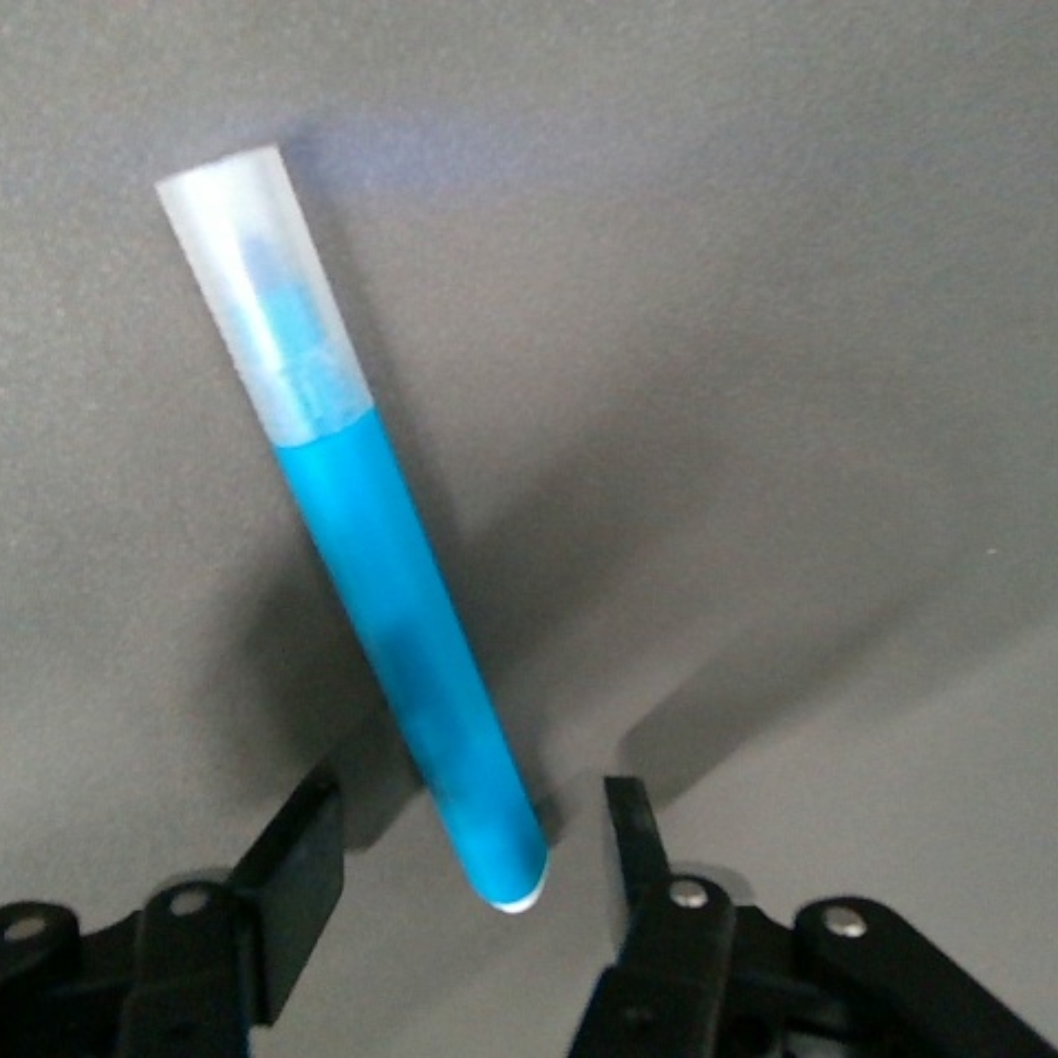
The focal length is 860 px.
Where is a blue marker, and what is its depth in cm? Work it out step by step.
Location: (366, 525)
Edge pixels: (318, 555), (416, 516)
Size in the image = √((416 - 318)² + (555 - 516)²) = 105 px
Physical size ≈ 1.5 cm
Depth = focal length × physical size / size in the image = 860 × 1.5 / 105 = 12.3 cm
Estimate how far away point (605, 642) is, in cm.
14.8
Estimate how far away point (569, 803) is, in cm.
16.3
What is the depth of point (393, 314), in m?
0.118
